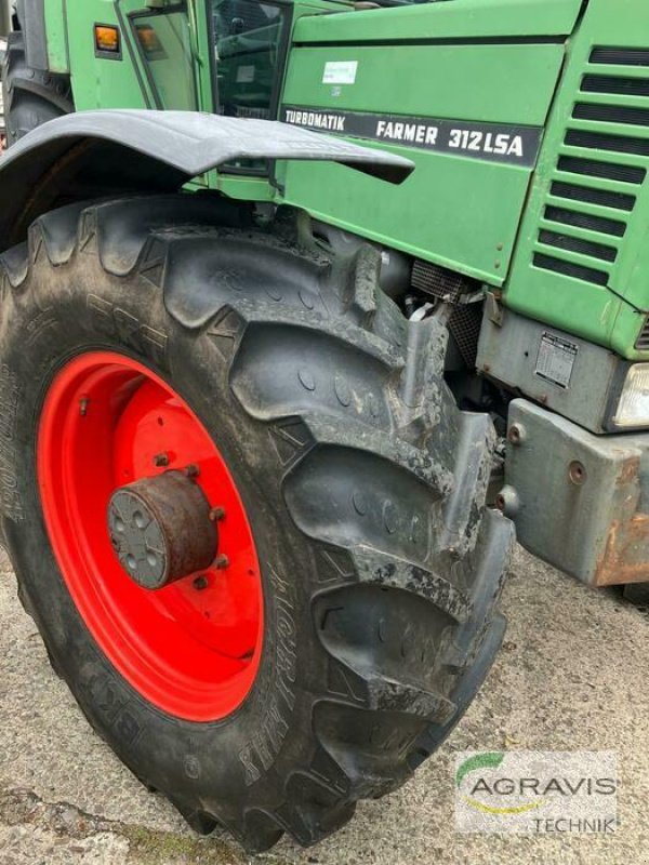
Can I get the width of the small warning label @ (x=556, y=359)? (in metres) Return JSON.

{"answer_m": 0.11}

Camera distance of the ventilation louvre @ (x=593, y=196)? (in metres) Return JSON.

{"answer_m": 2.30}

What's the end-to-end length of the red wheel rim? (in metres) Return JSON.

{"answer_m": 0.78}

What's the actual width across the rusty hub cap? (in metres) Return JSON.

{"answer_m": 0.20}

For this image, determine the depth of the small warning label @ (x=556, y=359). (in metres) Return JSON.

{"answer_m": 2.41}

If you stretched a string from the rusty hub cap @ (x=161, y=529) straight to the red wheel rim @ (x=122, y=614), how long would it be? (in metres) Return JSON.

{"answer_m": 0.40}

